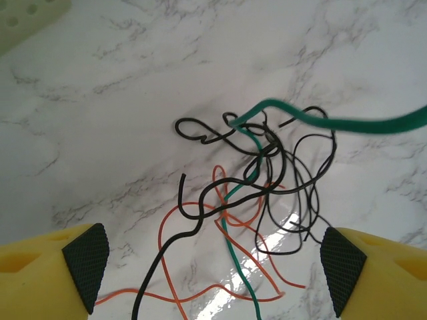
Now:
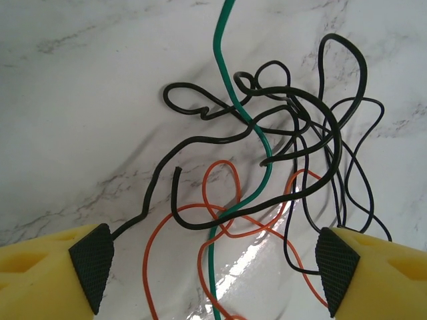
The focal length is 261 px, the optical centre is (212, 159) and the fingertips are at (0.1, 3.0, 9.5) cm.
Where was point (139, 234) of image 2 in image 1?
[153, 221]
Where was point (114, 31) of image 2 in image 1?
[144, 79]
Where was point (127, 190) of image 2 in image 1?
[145, 190]
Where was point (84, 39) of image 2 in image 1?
[124, 84]
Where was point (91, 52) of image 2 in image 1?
[127, 94]
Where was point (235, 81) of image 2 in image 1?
[224, 118]
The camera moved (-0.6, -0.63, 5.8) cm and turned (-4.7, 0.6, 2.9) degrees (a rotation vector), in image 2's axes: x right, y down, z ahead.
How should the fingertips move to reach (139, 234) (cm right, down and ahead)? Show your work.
Match in image 1: (153, 221)
Lens distortion: small
With the camera's turn undone = (153, 221) rotated by (4.7, -0.6, -2.9) degrees = (154, 202)
Parallax in y = 202 − 234 = -32 px
Pixels from centre = 202 − 159 = 43 px
Depth = (focal length × move down − pixels from centre × move ahead) / parallax = (261 × (-0.63) − 43 × 5.8) / (-32) = (-164.43 − 249.4) / (-32) = -413.83 / (-32) = 12.9 cm
Right of the camera = (x − centre x) × depth / focal length = (139 − 212) × 12.9 / 261 = -3.6 cm
Down from the camera = (y − centre y) × depth / focal length = (234 − 159) × 12.9 / 261 = 3.7 cm
Offset = (right, down, depth) − fingertips = (-3.6, 3.7, 12.9) − (0.1, 3.0, 9.5) = (-3.7, 0.7, 3.4) cm
Would the fingertips close on that exact spot? no
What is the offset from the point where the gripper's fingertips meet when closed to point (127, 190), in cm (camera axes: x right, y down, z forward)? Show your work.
Match in image 1: (145, 190)
Lens distortion: small
With the camera's turn undone = (145, 190) rotated by (4.7, -0.6, -2.9) degrees = (144, 172)
Parallax in y = 172 − 190 = -18 px
Pixels from centre = 172 − 159 = 13 px
Depth = (focal length × move down − pixels from centre × move ahead) / parallax = (261 × (-0.63) − 13 × 5.8) / (-18) = (-164.43 − 75.4) / (-18) = -239.83 / (-18) = 13.3 cm
Right of the camera = (x − centre x) × depth / focal length = (127 − 212) × 13.3 / 261 = -4.3 cm
Down from the camera = (y − centre y) × depth / focal length = (190 − 159) × 13.3 / 261 = 1.6 cm
Offset = (right, down, depth) − fingertips = (-4.3, 1.6, 13.3) − (0.1, 3.0, 9.5) = (-4.4, -1.4, 3.8) cm
Would the fingertips close on that exact spot? no
